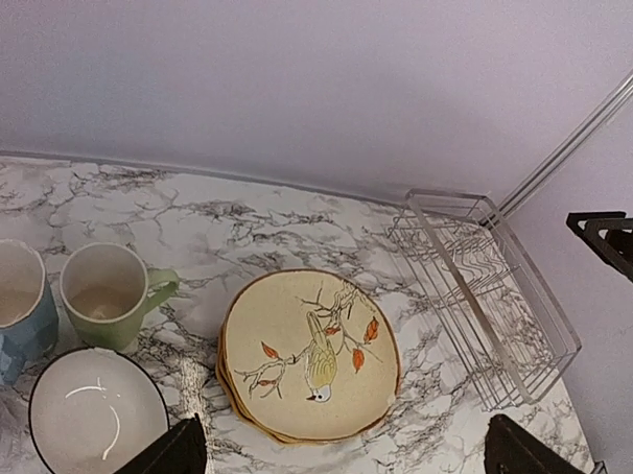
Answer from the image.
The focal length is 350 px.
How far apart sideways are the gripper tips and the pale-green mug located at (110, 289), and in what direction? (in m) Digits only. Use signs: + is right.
-0.240
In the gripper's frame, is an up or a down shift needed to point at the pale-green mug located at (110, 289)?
down
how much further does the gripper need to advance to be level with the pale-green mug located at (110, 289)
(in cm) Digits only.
20.5
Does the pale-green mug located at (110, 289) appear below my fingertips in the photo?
no
